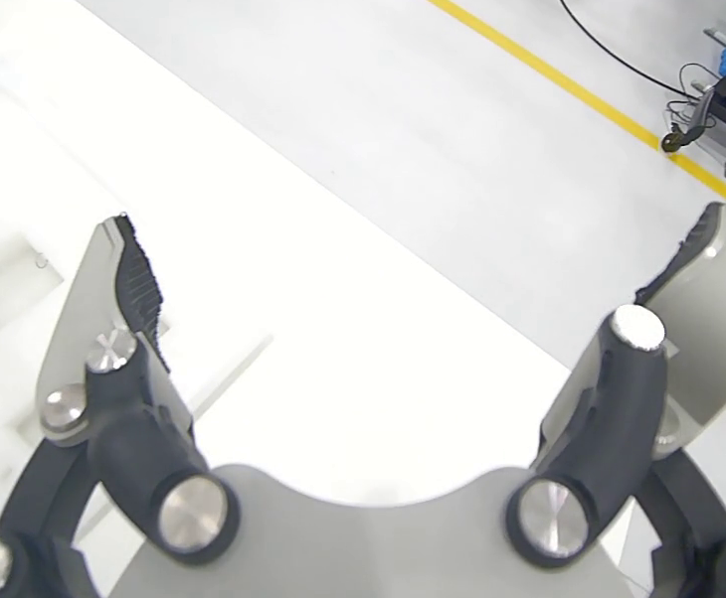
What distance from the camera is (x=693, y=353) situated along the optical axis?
0.077 m

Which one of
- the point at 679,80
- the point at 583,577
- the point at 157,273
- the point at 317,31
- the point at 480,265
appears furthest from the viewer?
the point at 679,80

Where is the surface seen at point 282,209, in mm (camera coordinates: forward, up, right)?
(412, 77, -73)

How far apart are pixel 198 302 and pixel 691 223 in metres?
1.677

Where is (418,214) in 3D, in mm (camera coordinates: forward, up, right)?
(1184, 209, 127)

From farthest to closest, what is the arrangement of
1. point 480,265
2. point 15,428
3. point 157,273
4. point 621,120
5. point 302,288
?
point 621,120 → point 480,265 → point 302,288 → point 157,273 → point 15,428

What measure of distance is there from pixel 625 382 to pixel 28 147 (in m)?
0.409

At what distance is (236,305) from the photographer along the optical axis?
33.5cm

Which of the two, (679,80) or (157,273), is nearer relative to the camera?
(157,273)

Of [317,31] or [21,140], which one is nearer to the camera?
[21,140]

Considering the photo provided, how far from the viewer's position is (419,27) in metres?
1.492

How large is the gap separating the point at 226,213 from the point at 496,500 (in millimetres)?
369

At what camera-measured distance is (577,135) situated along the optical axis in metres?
1.493

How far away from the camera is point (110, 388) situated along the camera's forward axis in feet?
0.274

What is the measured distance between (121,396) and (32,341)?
0.278m

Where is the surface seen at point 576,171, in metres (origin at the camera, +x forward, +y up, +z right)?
(1.416, 0.389, 0.662)

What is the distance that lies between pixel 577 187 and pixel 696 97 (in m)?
1.094

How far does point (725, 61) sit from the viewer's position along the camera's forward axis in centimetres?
207.1

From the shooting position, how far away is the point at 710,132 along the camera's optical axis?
5.801 ft

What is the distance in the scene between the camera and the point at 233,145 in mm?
421

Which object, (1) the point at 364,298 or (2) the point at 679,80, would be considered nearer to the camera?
(1) the point at 364,298

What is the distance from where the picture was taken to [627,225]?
1.386 m

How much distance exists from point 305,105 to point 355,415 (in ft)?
3.435
